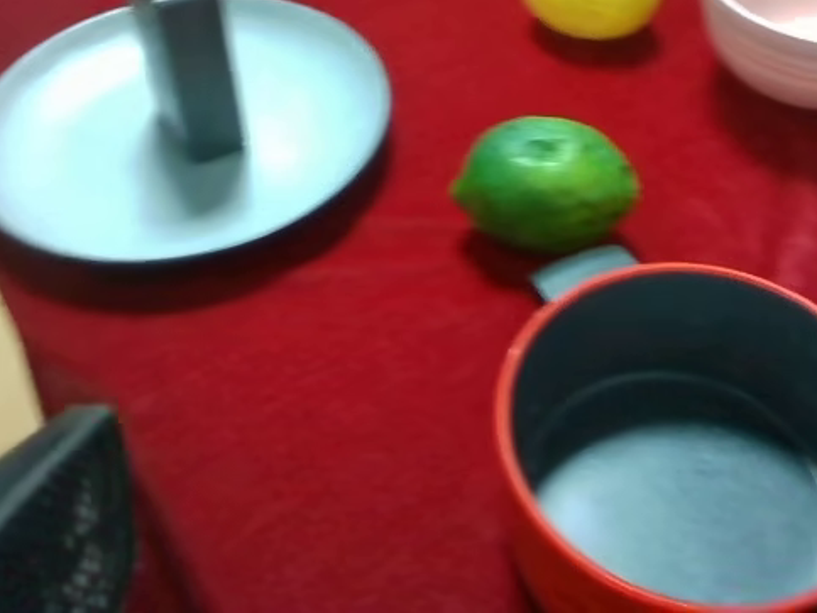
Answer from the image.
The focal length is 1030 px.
Prompt: Suppose a bug flipped the camera feed horizontally. Would the green lime then show up to the right or left of the bottle @ 185,38?
Response: left

Prompt: From which side should air be blown at the bottle @ 185,38 to move it away from the photo's middle, right or left?
Response: right

